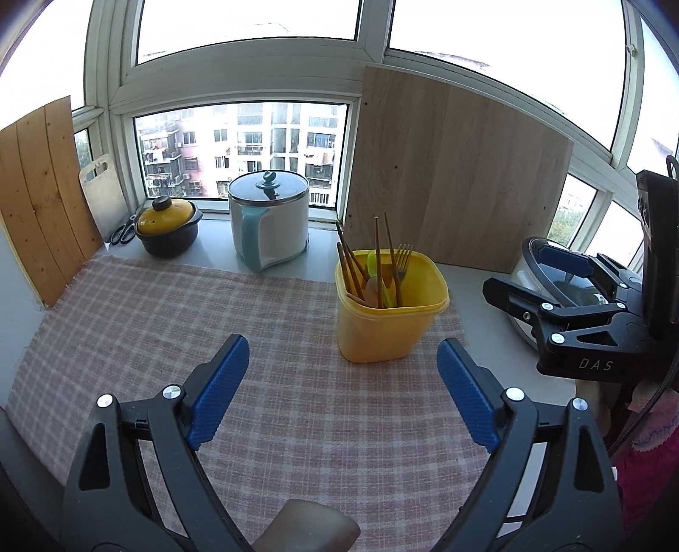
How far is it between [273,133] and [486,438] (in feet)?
2.238

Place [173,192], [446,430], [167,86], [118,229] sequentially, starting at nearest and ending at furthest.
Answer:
[446,430]
[167,86]
[118,229]
[173,192]

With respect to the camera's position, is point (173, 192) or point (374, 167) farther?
point (173, 192)

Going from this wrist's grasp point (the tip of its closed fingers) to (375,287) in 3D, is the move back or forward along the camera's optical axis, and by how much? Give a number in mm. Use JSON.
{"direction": "forward", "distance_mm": 234}

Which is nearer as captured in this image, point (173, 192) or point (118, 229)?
point (118, 229)

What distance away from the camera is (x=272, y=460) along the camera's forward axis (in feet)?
0.844

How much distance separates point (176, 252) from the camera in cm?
52.3

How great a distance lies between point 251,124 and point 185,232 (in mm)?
311

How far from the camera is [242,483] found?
22.5 cm

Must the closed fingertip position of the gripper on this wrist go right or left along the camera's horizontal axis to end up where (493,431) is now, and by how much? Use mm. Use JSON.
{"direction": "right", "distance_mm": 49}

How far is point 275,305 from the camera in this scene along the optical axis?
45.7 cm

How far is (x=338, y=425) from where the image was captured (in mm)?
307

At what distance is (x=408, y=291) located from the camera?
1.360 ft

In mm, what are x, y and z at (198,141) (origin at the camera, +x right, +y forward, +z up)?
(-386, 579, 346)

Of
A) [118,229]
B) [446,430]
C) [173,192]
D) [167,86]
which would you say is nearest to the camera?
[446,430]

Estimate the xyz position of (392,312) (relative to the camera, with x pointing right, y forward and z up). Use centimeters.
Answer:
(5.9, 29.2, -5.0)

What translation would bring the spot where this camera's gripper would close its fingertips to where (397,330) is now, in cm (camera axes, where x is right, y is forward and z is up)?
(7.3, 19.2, -4.5)

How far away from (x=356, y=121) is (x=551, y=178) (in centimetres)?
50.3

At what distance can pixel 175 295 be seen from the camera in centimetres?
43.8

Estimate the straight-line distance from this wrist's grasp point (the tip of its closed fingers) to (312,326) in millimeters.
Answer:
312

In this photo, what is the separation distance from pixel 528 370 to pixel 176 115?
1.024 metres

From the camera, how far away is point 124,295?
1.343 feet

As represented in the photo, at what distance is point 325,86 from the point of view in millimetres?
443

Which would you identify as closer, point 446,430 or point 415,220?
point 446,430

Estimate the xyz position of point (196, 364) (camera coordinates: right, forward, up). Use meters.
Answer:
(-0.223, 0.343, -0.150)

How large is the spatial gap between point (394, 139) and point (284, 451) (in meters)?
0.562

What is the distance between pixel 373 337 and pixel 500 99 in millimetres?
566
